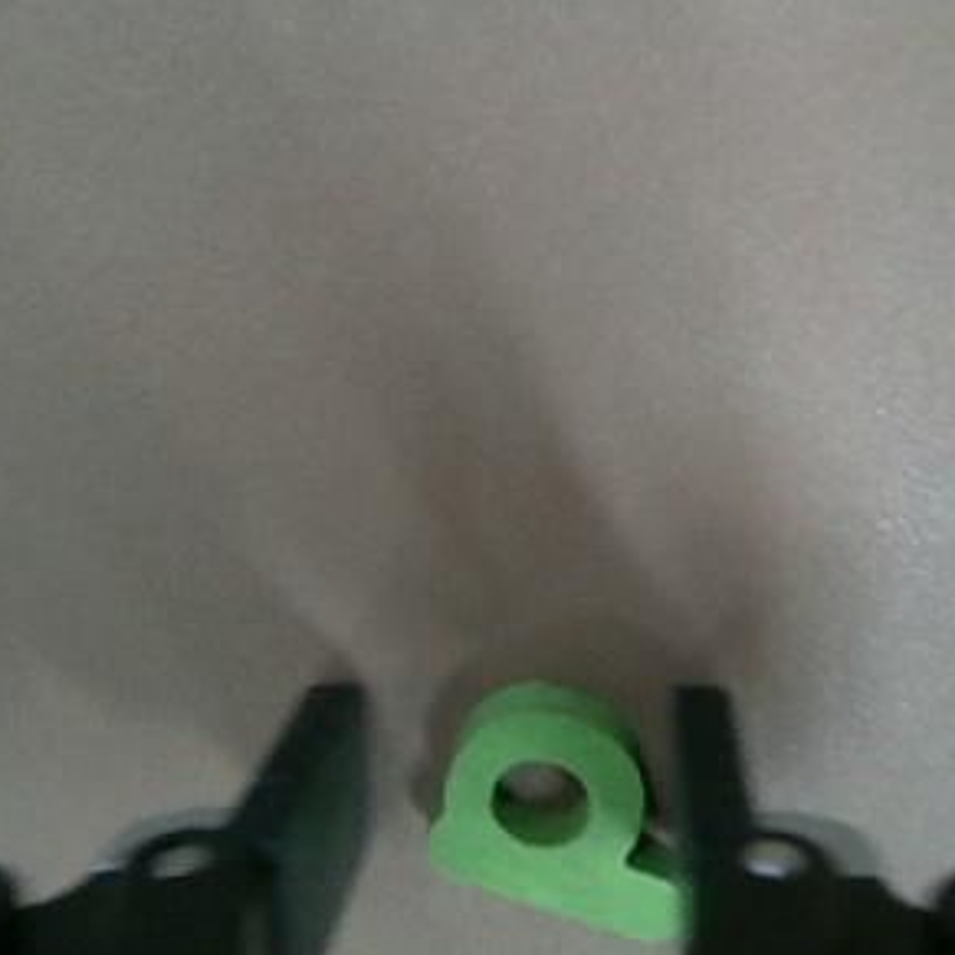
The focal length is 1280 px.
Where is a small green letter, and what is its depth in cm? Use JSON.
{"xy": [543, 858], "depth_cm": 14.8}
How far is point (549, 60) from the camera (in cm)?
14.5
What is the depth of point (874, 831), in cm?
15.8
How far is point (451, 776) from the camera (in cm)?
14.7
